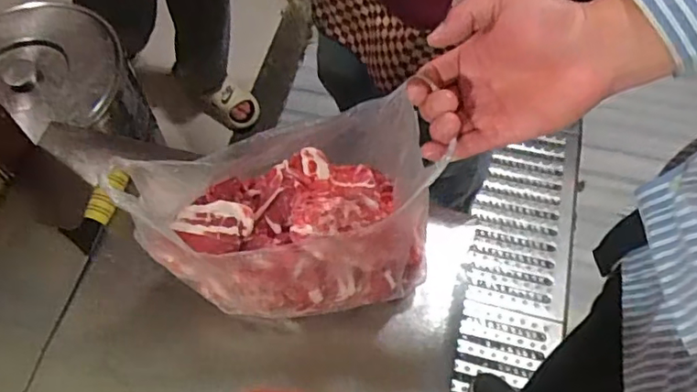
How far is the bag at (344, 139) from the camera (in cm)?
55.2
